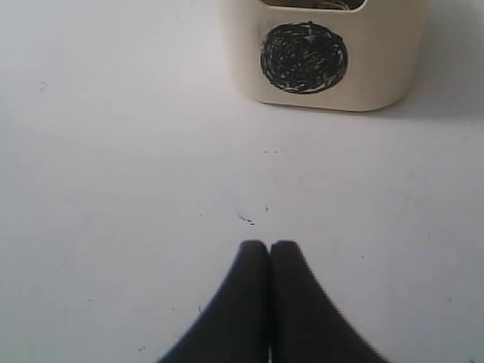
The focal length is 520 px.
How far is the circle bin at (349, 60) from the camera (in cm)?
37.8
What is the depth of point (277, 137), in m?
0.402
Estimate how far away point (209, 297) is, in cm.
29.0
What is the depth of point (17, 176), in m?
0.377
